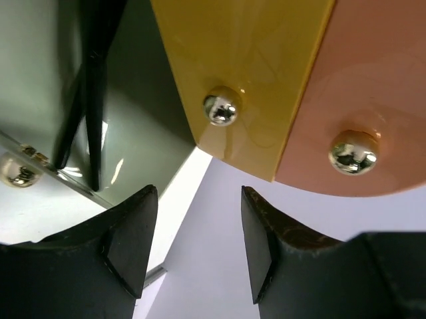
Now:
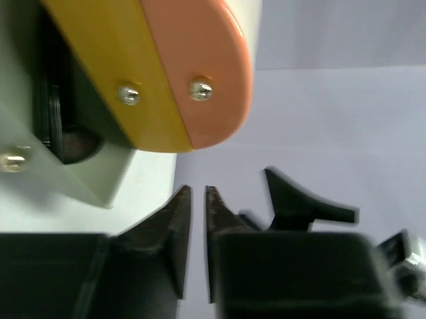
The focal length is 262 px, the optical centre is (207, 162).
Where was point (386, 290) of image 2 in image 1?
on the gripper
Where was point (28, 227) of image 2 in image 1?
[43, 211]
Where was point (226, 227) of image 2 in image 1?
on the gripper
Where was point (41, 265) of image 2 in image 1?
on the gripper
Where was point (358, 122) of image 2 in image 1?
out of view
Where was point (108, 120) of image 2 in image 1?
[171, 99]
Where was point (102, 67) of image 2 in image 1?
[191, 54]
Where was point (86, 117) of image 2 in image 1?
[142, 89]
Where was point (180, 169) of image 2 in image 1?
hidden
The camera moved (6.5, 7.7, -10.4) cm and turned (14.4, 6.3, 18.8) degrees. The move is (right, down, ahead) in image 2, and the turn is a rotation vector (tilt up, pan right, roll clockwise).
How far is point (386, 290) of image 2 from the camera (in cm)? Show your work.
Same point in image 1: it moves with the camera, so can't triangulate
Depth: about 3.0 cm
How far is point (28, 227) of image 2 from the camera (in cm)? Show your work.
Same point in image 1: (43, 211)
Lens distortion: small
Without the rotation = (43, 211) rotated by (-14.4, -6.3, -18.8) degrees = (19, 359)
Shift in y = 359 - 227 = 132 px
Pixels from centre = 359 - 162 = 197 px
Depth = (focal length * move down - pixels from centre * move ahead) / shift = (262 * 7.7 - 197 * (-10.4)) / 132 = (2017.4 - (-2048.8)) / 132 = 4066.2 / 132 = 30.8 cm
